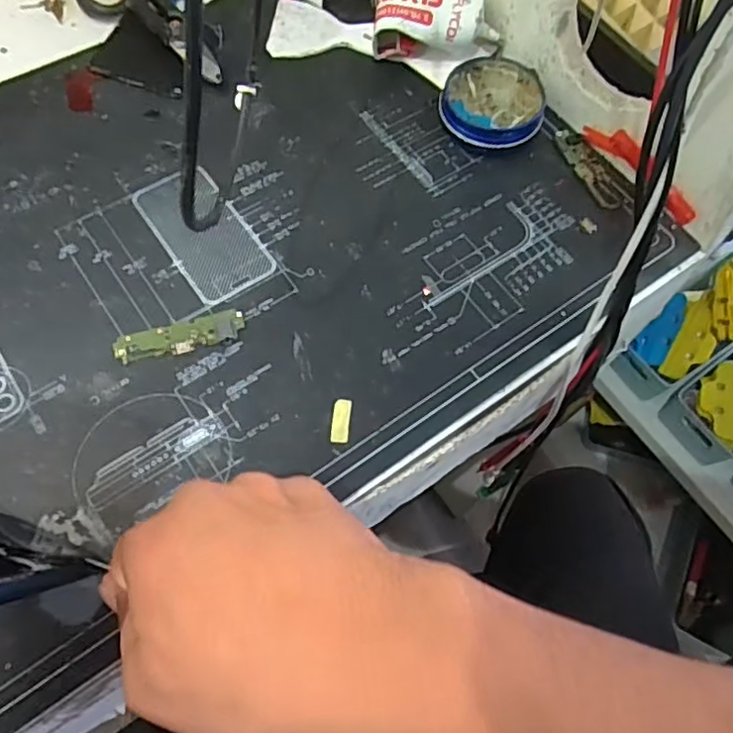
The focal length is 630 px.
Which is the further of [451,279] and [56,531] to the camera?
[451,279]

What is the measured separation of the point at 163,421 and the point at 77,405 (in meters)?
0.043

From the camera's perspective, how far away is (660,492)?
1.090 meters

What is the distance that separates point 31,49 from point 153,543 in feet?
1.202

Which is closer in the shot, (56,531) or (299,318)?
(56,531)

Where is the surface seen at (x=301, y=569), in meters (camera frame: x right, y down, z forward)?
(-0.021, 0.065, 0.203)

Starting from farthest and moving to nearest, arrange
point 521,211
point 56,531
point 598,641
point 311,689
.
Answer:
1. point 521,211
2. point 56,531
3. point 598,641
4. point 311,689

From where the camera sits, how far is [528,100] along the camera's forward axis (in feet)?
1.304

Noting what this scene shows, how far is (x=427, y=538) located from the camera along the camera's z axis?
108.3cm

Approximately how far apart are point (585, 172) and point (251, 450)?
0.866 ft

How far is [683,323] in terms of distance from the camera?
82.2 cm

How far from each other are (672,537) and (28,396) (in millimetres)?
1027

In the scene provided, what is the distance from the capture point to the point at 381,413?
1.043ft

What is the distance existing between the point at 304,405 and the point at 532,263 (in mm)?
156

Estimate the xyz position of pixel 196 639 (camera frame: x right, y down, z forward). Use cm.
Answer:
(-5.2, 8.3, 19.1)

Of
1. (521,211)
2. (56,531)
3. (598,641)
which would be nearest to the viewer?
(598,641)

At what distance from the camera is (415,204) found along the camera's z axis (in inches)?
14.79

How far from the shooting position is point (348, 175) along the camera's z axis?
1.251ft

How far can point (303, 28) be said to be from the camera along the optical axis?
1.411ft

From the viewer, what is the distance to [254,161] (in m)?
0.382

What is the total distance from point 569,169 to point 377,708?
1.080ft

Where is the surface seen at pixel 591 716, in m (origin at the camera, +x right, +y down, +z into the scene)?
(0.067, 0.103, 0.186)

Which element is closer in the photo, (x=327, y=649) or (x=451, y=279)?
(x=327, y=649)
